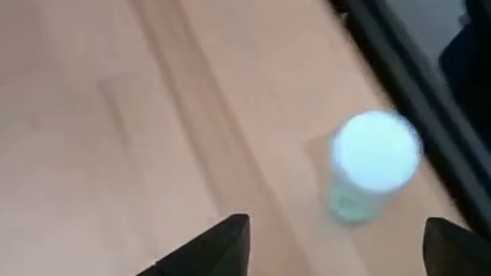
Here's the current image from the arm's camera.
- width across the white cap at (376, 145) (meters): 0.027
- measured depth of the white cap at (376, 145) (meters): 0.134
